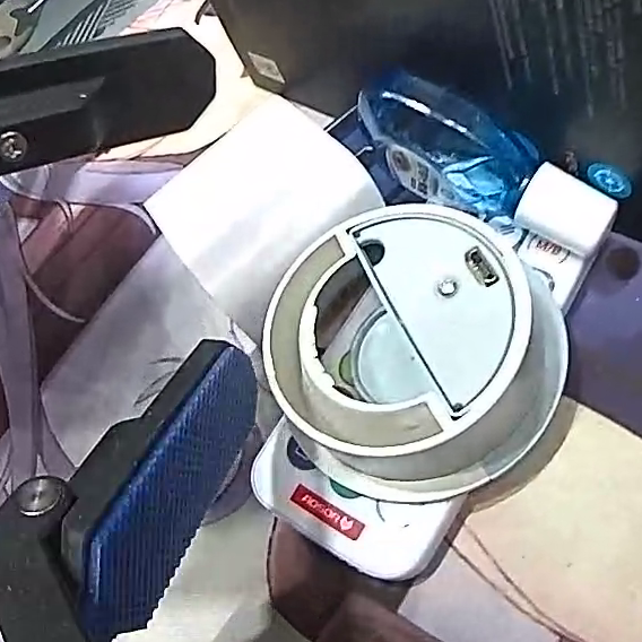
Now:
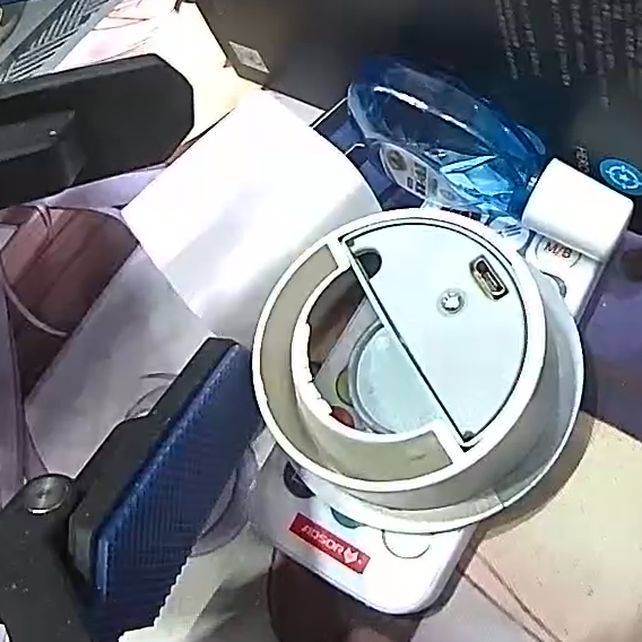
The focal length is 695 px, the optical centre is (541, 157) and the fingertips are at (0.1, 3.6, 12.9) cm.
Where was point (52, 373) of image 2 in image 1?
[69, 358]
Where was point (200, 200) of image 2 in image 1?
[217, 196]
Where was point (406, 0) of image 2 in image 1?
[414, 16]
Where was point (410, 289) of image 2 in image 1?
[410, 276]
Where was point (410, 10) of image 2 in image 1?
[418, 26]
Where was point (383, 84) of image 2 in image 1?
[391, 90]
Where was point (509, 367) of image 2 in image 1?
[497, 347]
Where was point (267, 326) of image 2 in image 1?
[278, 305]
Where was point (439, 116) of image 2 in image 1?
[441, 121]
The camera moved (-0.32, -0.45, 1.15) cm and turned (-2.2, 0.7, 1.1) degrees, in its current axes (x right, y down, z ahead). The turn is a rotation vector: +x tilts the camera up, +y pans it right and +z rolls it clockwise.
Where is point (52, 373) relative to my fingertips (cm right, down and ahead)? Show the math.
Match in image 1: (69, 358)
Lens distortion: too large to triangulate
Depth ≈ 13.4 cm
Right of the camera ≈ -12.1 cm
Down from the camera ≈ 5.3 cm
From the fingertips = (right, down, depth) - fingertips = (-12.1, 5.3, 13.4) - (0.1, 3.6, 12.9) = (-12.2, 1.7, 0.5) cm
If I closed now, would that point be between the fingertips? no
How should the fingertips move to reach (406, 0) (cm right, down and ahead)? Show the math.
Match in image 1: (414, 16)
Lens distortion: too large to triangulate
Depth ≈ 11.9 cm
Right of the camera = (x - centre x) · depth / focal length = (406 - 541) · 11.9 / 695 = -2.3 cm
Down from the camera = (y - centre y) · depth / focal length = (0 - 157) · 11.9 / 695 = -2.7 cm
From the fingertips = (right, down, depth) - fingertips = (-2.3, -2.7, 11.9) - (0.1, 3.6, 12.9) = (-2.4, -6.3, -1.0) cm
If I closed now, would that point be between the fingertips? no
